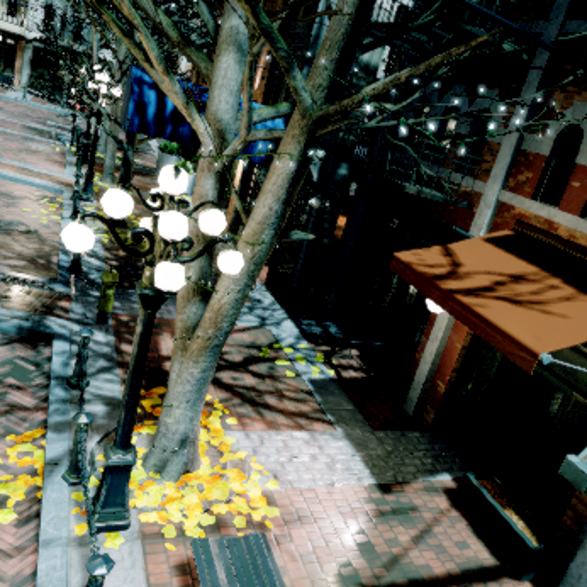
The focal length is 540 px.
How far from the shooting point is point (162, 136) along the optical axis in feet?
40.2

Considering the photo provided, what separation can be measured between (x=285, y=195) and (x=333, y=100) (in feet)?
3.15

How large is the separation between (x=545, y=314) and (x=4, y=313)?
8369 millimetres

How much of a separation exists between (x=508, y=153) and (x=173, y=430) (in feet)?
20.6

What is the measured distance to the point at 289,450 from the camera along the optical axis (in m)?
7.72

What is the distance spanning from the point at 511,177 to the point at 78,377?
7.05 metres

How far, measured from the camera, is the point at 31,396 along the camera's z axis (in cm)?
783

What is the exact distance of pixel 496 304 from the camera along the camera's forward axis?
5.93 metres

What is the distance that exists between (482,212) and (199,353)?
5.15 metres

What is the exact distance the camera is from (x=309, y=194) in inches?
502

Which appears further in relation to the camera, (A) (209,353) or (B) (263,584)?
(A) (209,353)

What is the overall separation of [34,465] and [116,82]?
15.5 metres

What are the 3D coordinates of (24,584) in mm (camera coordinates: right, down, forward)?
(-2366, 2622, 5140)

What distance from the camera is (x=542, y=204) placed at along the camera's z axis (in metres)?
7.50

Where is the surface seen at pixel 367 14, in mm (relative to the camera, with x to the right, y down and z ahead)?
(630, -2271, 4489)

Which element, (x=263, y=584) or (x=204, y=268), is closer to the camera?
(x=263, y=584)

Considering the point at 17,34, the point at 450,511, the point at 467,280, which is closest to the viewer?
the point at 467,280

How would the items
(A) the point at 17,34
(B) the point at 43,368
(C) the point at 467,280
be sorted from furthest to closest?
(A) the point at 17,34
(B) the point at 43,368
(C) the point at 467,280

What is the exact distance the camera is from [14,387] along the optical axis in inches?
312

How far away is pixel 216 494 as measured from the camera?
6.53 metres

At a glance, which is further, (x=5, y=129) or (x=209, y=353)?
(x=5, y=129)

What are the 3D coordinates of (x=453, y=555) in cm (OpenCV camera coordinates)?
(201, 327, 642)

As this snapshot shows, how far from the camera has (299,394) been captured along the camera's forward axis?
9387 mm
